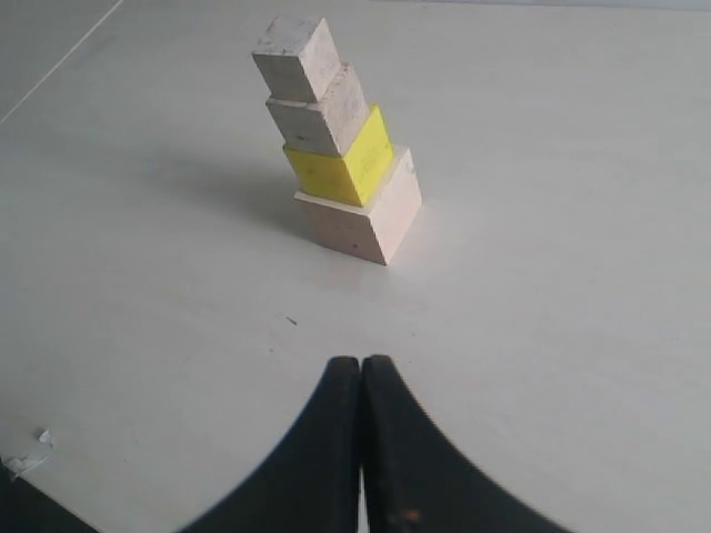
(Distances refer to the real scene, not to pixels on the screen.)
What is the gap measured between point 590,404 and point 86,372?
18.07 inches

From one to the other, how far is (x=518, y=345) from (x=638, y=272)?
0.12 m

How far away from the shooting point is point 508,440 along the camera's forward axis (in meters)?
0.41

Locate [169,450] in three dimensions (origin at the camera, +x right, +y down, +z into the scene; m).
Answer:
(-0.158, 0.176, 0.473)

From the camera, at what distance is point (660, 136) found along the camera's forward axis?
0.53 m

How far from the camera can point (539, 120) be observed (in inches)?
22.74

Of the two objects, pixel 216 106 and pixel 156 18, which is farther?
pixel 156 18

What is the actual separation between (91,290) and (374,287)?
323 millimetres

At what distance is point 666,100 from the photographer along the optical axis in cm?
54.8

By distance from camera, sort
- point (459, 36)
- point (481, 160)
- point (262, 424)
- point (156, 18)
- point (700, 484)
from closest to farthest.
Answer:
point (700, 484), point (262, 424), point (481, 160), point (459, 36), point (156, 18)

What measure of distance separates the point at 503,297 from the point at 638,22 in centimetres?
38.2

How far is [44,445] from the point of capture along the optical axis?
506 millimetres

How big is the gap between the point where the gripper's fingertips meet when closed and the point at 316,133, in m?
0.31

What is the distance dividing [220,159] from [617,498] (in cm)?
53.6

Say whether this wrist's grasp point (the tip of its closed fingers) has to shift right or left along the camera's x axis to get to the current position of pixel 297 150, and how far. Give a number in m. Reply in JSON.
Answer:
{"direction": "left", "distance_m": 0.047}

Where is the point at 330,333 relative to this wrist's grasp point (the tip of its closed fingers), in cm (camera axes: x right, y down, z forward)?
(-2.3, 4.7, 37.6)

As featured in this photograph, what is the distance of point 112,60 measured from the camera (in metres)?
0.89

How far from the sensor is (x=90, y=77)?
88.1cm

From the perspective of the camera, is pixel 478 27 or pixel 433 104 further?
pixel 478 27

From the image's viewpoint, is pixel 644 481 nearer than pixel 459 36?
Yes

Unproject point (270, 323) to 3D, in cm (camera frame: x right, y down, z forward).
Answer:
(-7.9, 7.5, 52.0)

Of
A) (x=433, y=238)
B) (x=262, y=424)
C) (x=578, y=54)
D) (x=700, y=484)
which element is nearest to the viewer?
(x=700, y=484)

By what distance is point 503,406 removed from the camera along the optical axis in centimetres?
42.1

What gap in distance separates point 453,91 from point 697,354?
37.4 centimetres

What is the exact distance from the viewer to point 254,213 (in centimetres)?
60.9

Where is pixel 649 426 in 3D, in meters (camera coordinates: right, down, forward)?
(0.207, 0.128, 0.388)

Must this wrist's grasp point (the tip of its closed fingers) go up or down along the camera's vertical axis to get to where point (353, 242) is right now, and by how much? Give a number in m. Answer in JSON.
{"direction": "up", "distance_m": 0.036}
